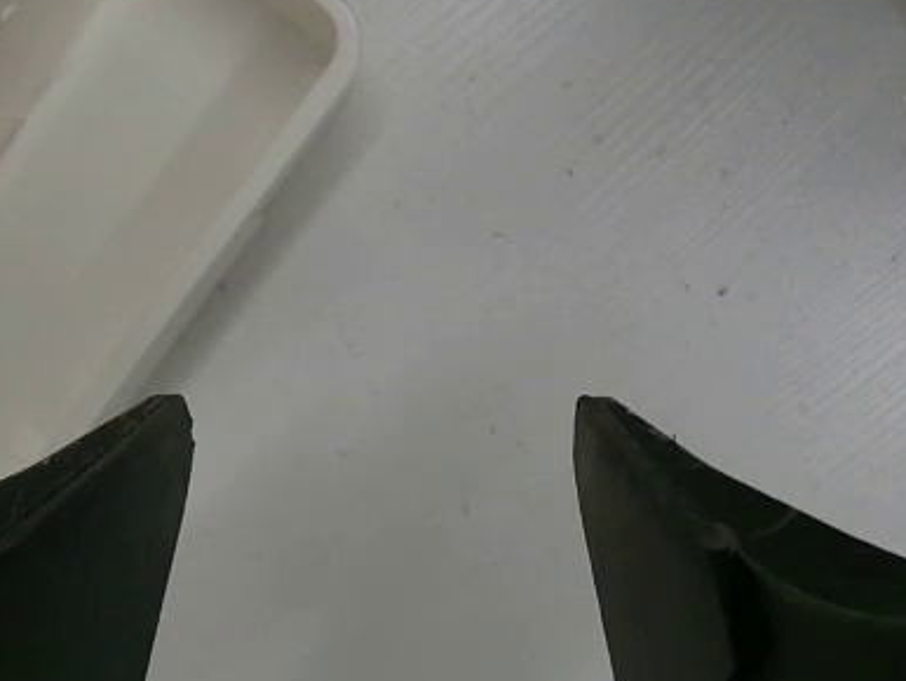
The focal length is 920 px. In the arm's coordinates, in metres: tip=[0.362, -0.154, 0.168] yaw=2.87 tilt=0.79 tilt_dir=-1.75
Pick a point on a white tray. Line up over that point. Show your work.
White tray: pixel (322, 22)
Going straight down, the gripper lands at: (439, 315)
Gap right in the picture: about -0.028 m
Gap up in the picture: about 0.085 m
Picture right, in the arm's axes = (cos(yaw), sin(yaw)) = (cos(2.87), sin(2.87)) = (-0.963, 0.268)
Picture up, in the arm's axes = (-sin(yaw), cos(yaw)) = (-0.268, -0.963)
Move = gap right * picture right + gap up * picture up = -0.028 * (-0.963, 0.268) + 0.085 * (-0.268, -0.963) = (0.004, -0.089) m
Target = tip + move = (0.362, -0.154) + (0.004, -0.089) = (0.366, -0.243) m
Distance to move = sqrt(0.004^2 + (-0.089)^2) = 0.089 m
Lined up already (within 0.02 m)? 0.089 >= 0.02, so no
